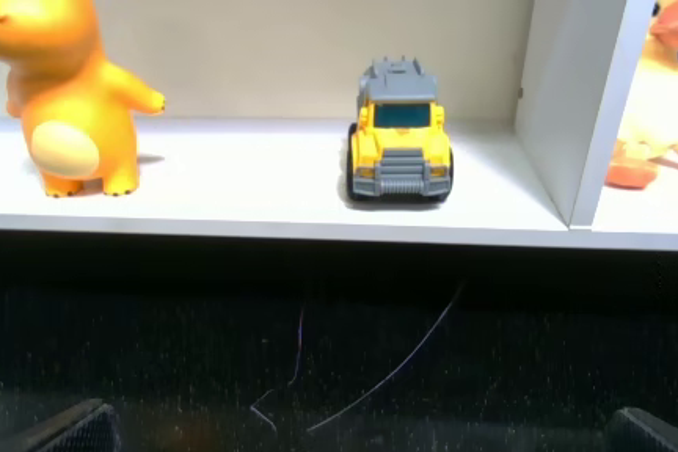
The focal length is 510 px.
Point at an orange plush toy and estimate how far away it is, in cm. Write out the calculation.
Location: (77, 94)
Opposite edges: (11, 115), (115, 65)
Size in pixels = sqrt((115 - 11)^2 + (115 - 65)^2) = 115 px
Physical size ≈ 6.8 cm
Depth = focal length * physical size / size in pixels = 510 * 6.8 / 115 = 30.2 cm
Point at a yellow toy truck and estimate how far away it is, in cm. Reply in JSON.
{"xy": [397, 140], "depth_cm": 28.4}
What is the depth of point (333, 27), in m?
0.418
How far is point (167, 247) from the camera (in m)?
0.477
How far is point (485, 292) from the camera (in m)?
0.406
